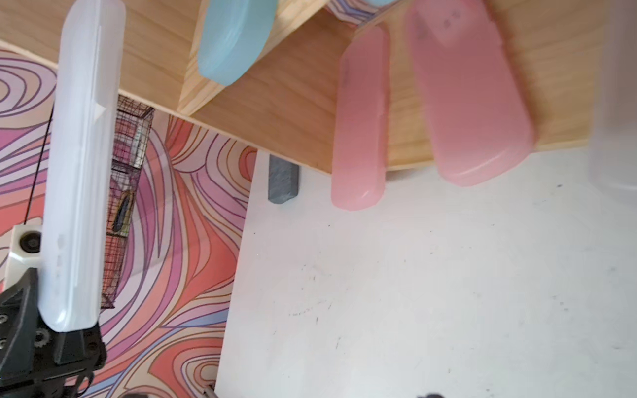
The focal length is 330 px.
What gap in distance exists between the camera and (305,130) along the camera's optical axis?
44.8 centimetres

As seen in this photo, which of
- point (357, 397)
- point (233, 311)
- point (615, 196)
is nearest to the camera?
point (615, 196)

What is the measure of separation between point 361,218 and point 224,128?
0.233 meters

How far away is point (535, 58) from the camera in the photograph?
29.7 centimetres

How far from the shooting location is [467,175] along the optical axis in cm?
30.5

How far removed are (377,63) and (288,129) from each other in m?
0.132

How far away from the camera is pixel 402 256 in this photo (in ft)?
1.401

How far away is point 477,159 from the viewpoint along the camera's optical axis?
29.7cm

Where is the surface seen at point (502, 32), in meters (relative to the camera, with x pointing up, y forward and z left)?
(0.138, 0.327, -0.163)

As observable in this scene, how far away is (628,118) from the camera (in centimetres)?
22.8

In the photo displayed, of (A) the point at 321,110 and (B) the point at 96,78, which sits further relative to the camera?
(A) the point at 321,110

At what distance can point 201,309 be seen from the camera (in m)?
0.773

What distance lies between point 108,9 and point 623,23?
1.090ft

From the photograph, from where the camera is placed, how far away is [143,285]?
703 mm

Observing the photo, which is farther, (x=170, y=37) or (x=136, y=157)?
(x=136, y=157)

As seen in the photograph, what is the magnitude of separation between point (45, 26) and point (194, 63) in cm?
12.7

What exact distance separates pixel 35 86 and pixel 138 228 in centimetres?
31.4

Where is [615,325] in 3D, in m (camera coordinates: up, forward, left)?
(-0.090, 0.267, -0.223)

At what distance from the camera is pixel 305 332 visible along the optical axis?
528mm

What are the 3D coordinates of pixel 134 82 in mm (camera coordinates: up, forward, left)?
(107, 321, 184)

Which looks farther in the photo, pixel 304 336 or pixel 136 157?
pixel 136 157

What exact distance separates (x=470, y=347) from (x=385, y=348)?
0.104 meters

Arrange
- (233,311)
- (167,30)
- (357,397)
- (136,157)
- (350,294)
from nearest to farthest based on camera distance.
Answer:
1. (167,30)
2. (357,397)
3. (350,294)
4. (136,157)
5. (233,311)
